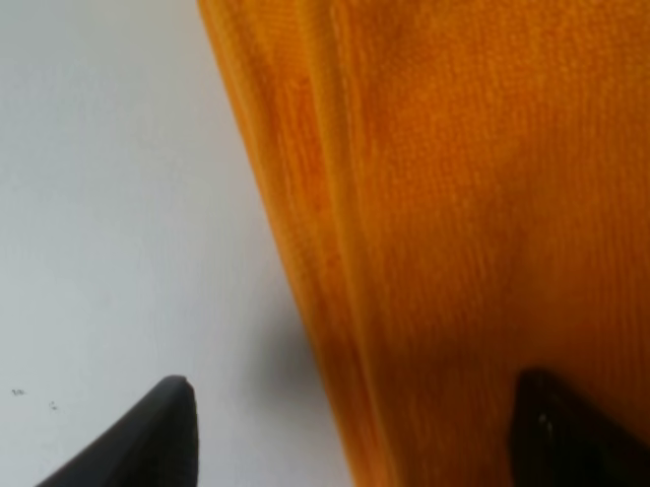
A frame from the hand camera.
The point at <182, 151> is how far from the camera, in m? 0.144 metres
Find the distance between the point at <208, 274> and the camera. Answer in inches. 5.8 inches
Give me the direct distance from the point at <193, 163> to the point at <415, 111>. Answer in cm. 5.7 centimetres
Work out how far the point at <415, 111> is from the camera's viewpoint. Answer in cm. 11.2 centimetres
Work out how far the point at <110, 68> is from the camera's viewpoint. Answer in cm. 14.4 centimetres
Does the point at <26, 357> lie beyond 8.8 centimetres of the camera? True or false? true
